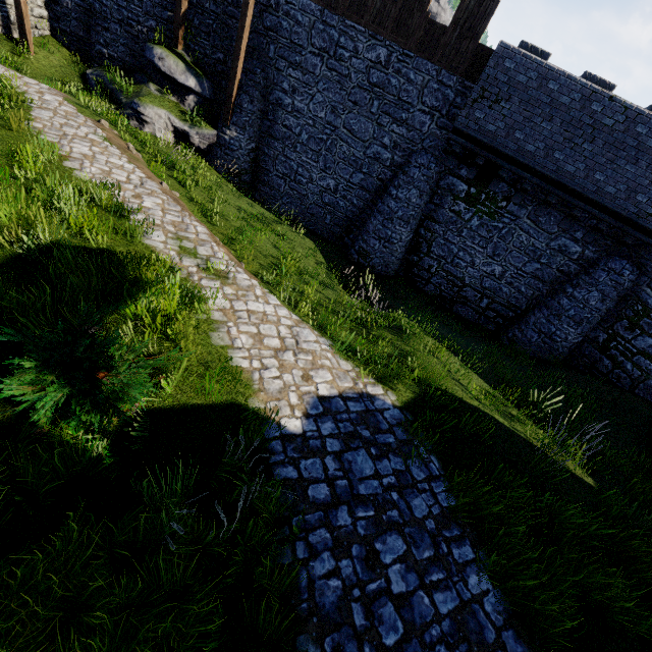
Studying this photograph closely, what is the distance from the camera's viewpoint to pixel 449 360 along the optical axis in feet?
29.6

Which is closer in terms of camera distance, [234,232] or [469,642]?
[469,642]

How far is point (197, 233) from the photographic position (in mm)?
7781

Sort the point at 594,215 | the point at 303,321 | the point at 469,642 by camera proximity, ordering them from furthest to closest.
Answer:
the point at 594,215 > the point at 303,321 > the point at 469,642

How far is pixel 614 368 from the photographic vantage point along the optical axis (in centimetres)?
1254

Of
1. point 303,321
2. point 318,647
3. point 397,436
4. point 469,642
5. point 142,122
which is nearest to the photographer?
point 318,647

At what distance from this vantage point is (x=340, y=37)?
41.0 feet

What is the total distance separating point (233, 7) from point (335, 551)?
18.8 m

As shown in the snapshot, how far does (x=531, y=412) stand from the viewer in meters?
8.14

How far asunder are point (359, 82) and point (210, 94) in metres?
6.70

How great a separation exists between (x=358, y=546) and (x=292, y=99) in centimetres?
1625

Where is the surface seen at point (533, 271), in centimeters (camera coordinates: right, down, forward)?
(870, -229, 1369)

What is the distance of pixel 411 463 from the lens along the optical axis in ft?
17.3

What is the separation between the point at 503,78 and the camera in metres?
10.9

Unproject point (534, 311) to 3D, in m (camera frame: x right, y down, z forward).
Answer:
(8.82, -0.63, 13.80)

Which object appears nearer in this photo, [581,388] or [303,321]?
[303,321]

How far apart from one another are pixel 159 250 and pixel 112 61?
14188mm

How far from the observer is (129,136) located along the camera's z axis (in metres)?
11.9

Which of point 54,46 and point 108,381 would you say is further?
point 54,46

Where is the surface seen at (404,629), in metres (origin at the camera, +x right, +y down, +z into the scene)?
(0.87, 3.34, 3.59)

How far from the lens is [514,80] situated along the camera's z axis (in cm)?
1084

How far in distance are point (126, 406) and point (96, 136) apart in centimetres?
947

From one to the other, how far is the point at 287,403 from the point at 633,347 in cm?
1389
